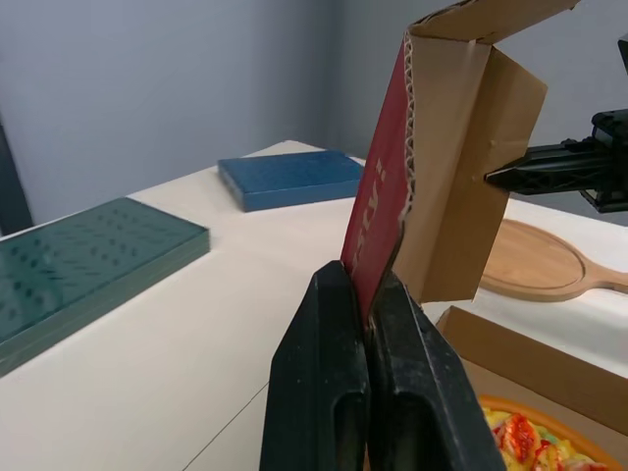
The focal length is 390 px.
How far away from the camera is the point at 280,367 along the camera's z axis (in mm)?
63

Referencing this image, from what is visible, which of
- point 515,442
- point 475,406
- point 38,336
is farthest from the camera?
point 38,336

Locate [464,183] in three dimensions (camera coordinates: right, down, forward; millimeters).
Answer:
(107, -36, 276)

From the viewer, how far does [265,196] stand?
56.1 centimetres

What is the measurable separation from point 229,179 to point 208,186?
0.044m

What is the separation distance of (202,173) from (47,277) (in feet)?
1.137

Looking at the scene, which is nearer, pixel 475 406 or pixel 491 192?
pixel 475 406

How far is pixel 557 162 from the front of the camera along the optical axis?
10.24 inches

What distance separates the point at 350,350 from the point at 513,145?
0.255 metres

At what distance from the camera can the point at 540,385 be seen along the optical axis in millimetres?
299

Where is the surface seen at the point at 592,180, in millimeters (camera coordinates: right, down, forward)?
(182, -36, 251)

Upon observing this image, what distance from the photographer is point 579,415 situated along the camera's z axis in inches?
11.27

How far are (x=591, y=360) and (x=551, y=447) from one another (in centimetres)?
13.8

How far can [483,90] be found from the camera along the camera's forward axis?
24.5 centimetres

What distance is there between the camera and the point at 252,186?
0.568m

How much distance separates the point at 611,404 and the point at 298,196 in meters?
0.429

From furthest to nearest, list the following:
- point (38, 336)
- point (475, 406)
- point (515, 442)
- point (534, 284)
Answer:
point (534, 284) → point (38, 336) → point (515, 442) → point (475, 406)

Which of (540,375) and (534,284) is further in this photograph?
(534,284)

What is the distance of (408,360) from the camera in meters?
0.061

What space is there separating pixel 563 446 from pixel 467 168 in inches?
7.55

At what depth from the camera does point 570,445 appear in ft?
0.810

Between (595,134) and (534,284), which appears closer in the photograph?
(595,134)

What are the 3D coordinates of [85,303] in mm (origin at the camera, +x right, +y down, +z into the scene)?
(-208, 63, 350)
